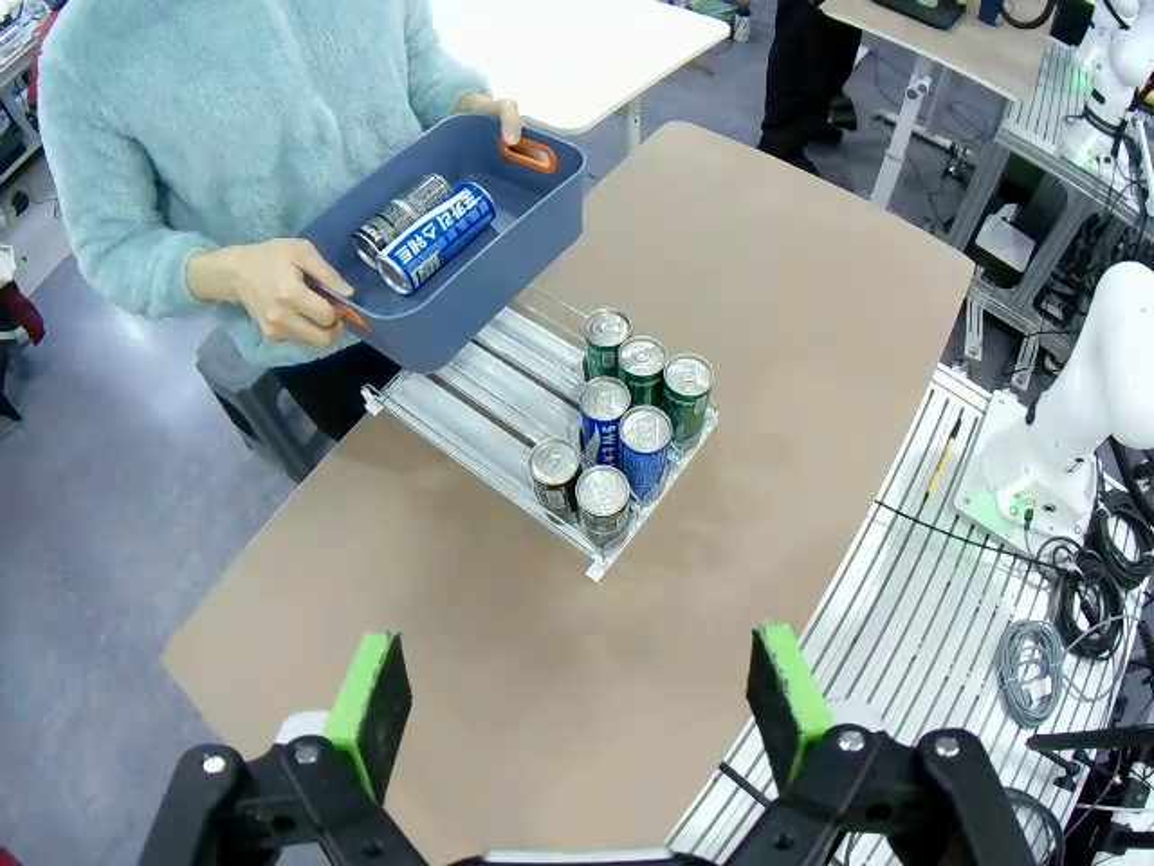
Question: Is the width of the dark beverage can located at <687, 370> greater than 2 centimeters? Reply YES or NO.
Answer: YES.

Question: Compared with the dark beverage can located at <687, 370>, is the blue can located at <451, 226> further right or left in the photo?
Answer: left

Question: In the camera image, is the dark beverage can located at <687, 370> up or down from the blue can located at <451, 226>?
Answer: down

